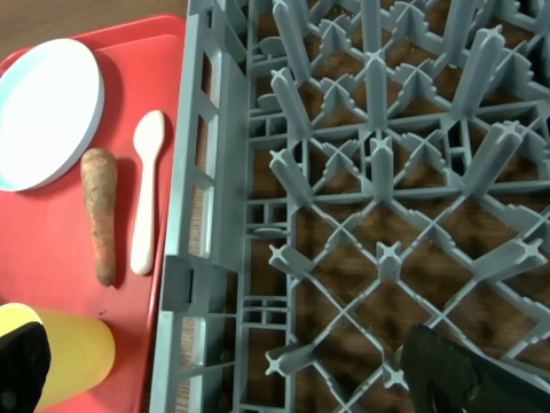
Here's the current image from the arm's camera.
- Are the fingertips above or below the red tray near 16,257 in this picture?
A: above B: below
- B
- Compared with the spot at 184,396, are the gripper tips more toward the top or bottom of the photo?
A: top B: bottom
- A
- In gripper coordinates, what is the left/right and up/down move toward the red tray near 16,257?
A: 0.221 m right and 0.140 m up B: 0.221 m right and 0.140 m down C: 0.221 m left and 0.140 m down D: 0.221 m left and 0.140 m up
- C
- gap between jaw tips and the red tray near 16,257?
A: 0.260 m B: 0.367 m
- B
